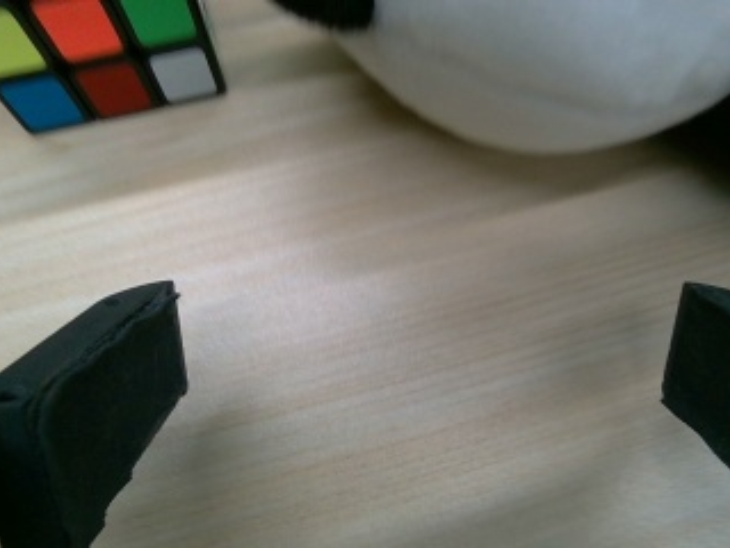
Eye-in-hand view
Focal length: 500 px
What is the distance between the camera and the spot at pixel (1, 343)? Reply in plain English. Somewhere near 11.6 centimetres.
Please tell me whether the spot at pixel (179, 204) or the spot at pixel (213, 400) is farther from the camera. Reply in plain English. The spot at pixel (179, 204) is farther.
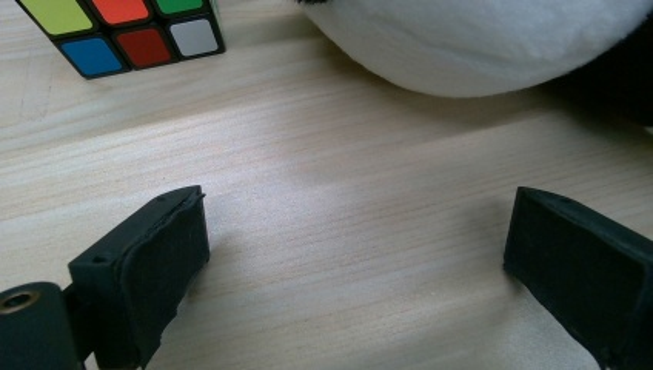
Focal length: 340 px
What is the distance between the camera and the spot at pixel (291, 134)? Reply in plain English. Somewhere near 12.1 centimetres.
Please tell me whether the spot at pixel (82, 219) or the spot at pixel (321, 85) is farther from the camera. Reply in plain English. The spot at pixel (321, 85) is farther.
